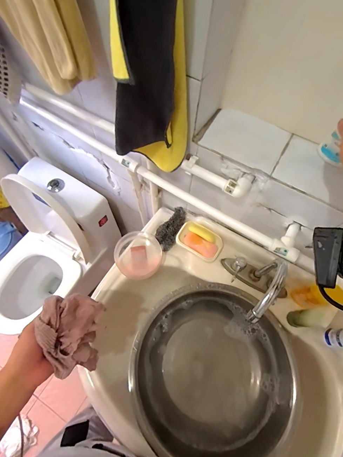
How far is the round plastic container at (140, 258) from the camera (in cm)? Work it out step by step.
Opposite edges: (113, 255), (162, 255)
True span ≈ 13.2 cm
Span in the image = 162 − 113 = 49 px
Focal length ≈ 230 px
Distance = focal length × true span / span in the image = 230 × 13.2 / 49 = 62.0 cm
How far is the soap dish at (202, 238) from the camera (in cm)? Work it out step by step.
Opposite edges: (180, 229), (220, 252)
True span ≈ 12.6 cm
Span in the image = √((220 − 180)² + (252 − 229)²) = 46 px
Distance = focal length × true span / span in the image = 230 × 12.6 / 46 = 63.0 cm
